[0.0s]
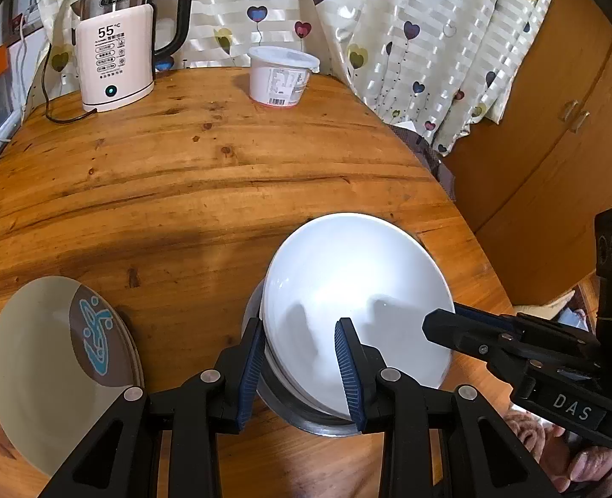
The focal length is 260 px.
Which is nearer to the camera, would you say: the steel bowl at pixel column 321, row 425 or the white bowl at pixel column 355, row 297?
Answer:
the steel bowl
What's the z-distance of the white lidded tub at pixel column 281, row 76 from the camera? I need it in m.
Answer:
Approximately 0.335m.
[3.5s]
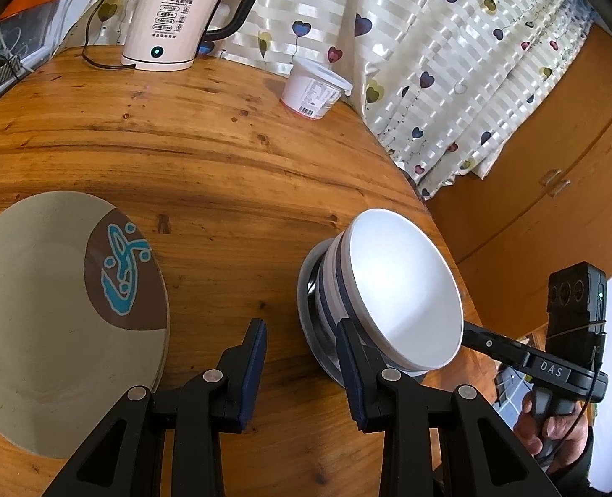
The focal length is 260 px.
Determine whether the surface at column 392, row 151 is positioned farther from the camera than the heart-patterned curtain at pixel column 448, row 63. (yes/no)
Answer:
Yes.
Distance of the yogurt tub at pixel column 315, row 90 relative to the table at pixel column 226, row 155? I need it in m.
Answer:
Somewhere around 0.228m.
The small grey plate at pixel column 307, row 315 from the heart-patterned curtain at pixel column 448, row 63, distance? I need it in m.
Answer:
About 0.953m.
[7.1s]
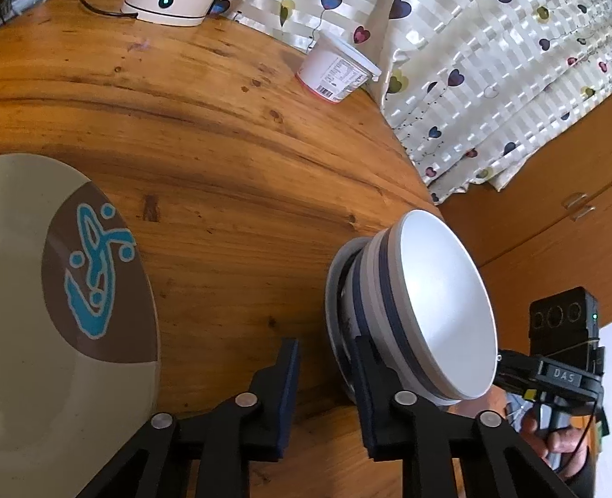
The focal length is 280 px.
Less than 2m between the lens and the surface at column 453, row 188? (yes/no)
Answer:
Yes.
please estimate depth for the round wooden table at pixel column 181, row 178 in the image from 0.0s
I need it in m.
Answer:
About 0.253m.
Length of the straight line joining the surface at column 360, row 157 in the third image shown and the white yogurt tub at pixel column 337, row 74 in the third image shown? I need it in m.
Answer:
Roughly 0.139m in a straight line.
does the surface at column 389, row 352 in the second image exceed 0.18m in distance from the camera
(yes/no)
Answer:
No.
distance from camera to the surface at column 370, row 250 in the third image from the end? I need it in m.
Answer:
That's 0.164m.
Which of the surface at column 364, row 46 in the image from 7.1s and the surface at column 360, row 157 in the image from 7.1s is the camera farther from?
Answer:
The surface at column 364, row 46 in the image from 7.1s is more distant.
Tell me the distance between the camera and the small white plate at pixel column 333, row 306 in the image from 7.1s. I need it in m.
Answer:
Maybe 0.135m.
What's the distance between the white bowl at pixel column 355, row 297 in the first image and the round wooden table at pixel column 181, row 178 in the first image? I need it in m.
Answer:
Approximately 0.217m.
